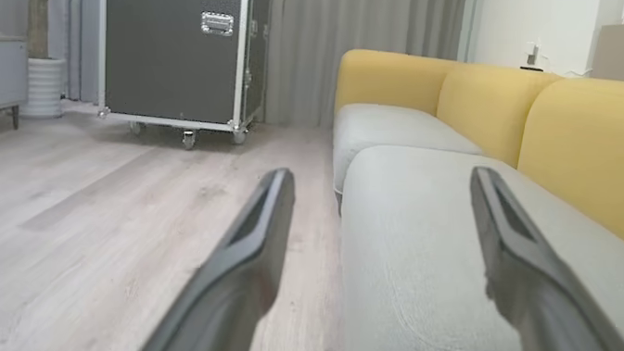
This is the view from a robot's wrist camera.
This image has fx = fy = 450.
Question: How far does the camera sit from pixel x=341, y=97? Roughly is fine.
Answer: 280 cm.

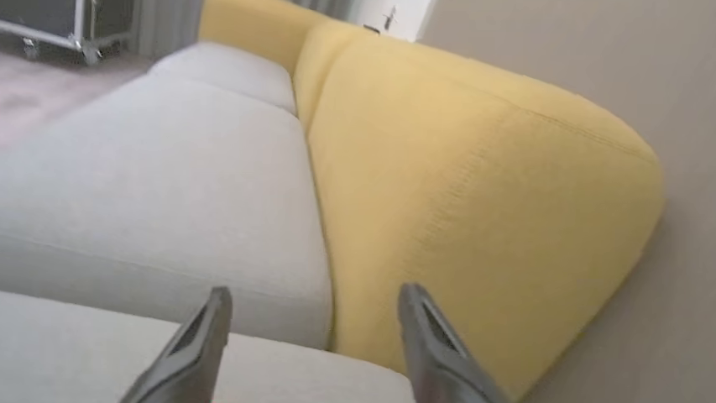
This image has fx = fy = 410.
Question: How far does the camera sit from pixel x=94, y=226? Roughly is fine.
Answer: 50 cm.

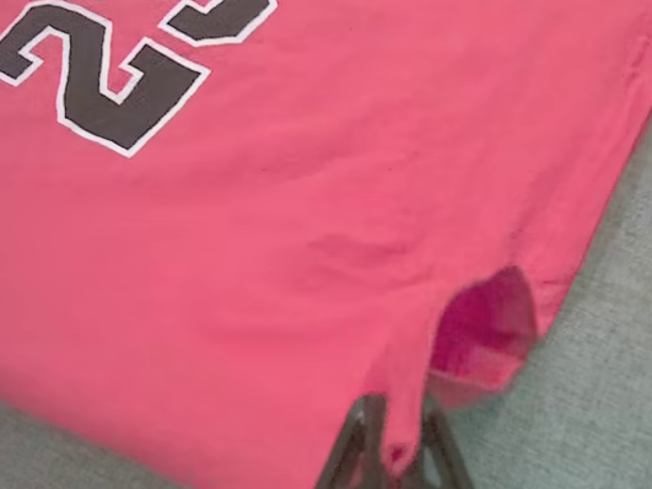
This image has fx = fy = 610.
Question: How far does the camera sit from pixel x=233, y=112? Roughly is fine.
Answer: 21 cm.

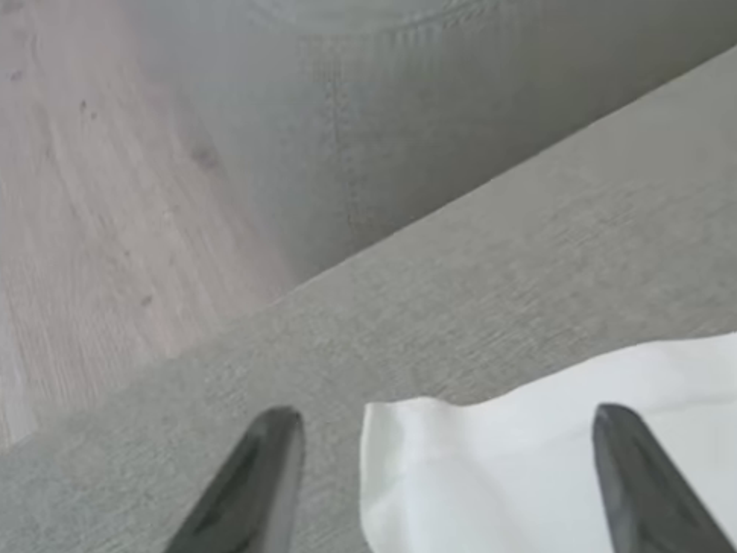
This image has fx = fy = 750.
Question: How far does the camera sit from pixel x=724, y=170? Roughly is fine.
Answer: 21 cm.

